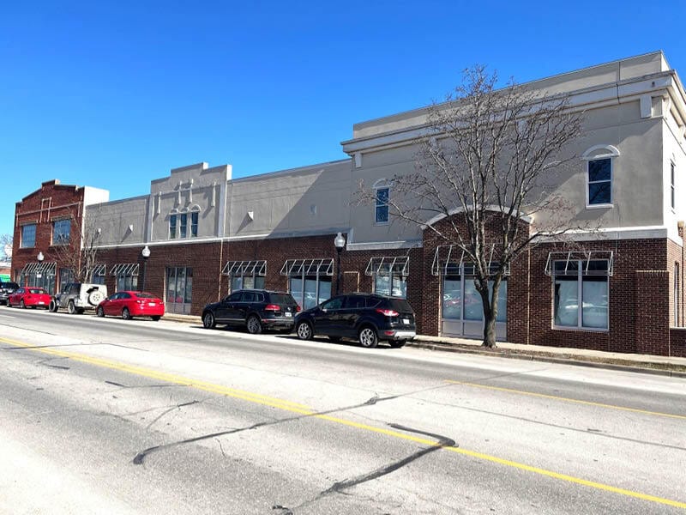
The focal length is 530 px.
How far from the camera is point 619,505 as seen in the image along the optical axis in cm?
430

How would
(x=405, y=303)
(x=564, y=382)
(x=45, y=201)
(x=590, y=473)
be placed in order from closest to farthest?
(x=590, y=473), (x=564, y=382), (x=405, y=303), (x=45, y=201)

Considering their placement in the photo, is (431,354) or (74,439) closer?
(74,439)

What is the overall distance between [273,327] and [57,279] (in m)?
29.9

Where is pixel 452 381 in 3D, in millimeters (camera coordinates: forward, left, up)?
(10234, -2095, -2374)

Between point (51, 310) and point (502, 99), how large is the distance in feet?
92.1

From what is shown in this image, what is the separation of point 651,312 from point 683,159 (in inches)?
315

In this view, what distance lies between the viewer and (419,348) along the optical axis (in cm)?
1758

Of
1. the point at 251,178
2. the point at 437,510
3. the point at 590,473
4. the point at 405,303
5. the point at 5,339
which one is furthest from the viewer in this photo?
the point at 251,178

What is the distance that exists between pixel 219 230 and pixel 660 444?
27.2 m

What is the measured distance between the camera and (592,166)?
59.0 feet

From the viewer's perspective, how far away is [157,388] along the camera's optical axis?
8414mm

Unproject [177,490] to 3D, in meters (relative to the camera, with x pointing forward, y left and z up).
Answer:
(4.43, 1.37, -1.93)

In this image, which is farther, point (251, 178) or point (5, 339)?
point (251, 178)

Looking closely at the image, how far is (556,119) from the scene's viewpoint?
18.5 metres

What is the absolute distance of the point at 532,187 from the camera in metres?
17.7

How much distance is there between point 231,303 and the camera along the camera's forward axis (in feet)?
69.9

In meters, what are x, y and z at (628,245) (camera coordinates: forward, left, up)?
(16.78, -8.98, 0.39)

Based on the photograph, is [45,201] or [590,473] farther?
[45,201]

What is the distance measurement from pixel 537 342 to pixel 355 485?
1511 centimetres

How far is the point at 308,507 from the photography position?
13.5ft

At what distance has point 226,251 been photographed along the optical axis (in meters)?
30.0

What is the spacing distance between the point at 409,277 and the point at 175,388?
47.1ft
